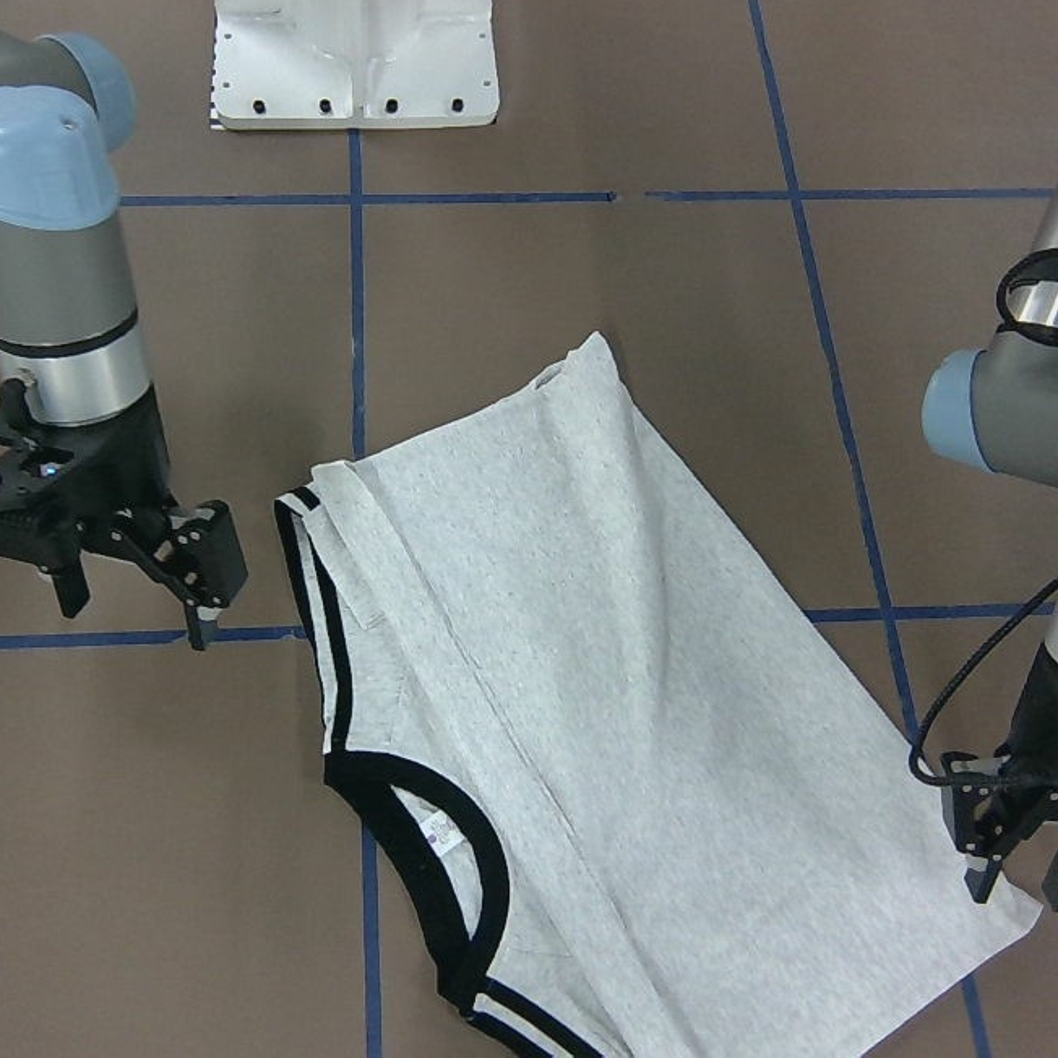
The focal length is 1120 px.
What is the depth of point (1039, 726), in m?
0.630
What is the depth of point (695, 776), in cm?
78.8
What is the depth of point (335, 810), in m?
0.777
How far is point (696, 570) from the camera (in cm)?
85.7
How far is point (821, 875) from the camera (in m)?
0.764
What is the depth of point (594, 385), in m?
0.879
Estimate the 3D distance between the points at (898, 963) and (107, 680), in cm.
57.2
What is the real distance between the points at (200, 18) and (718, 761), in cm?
82.3
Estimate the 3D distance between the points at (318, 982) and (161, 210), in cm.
64.2
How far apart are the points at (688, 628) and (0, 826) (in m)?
0.508
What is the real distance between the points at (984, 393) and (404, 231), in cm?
49.3
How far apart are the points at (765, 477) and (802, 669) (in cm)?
16.3
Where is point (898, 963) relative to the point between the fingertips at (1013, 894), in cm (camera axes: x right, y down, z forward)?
-6.5, 5.2, 2.1
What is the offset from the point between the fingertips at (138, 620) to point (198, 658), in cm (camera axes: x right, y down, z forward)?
1.4, 4.1, 11.1
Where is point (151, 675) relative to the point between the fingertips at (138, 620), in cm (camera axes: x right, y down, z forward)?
-1.9, 5.3, 10.6
